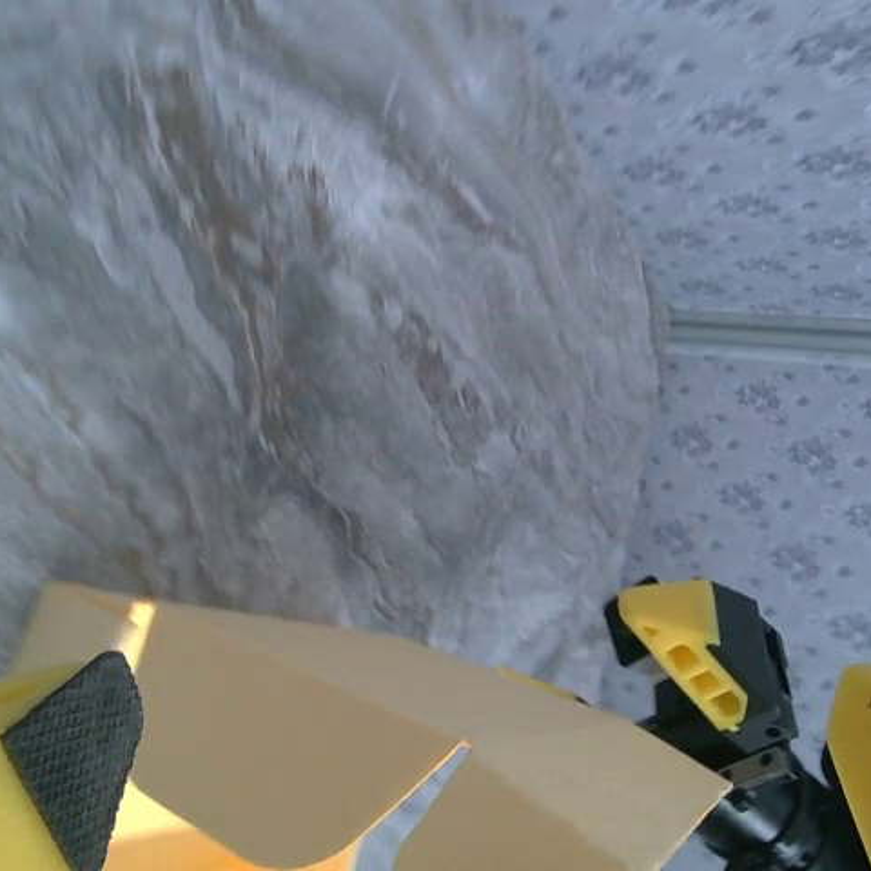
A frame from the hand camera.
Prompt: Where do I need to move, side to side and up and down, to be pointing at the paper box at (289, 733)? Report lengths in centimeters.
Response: 4.1 to the left, 5.4 down

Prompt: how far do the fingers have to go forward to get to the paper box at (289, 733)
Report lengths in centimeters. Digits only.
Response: 4.3

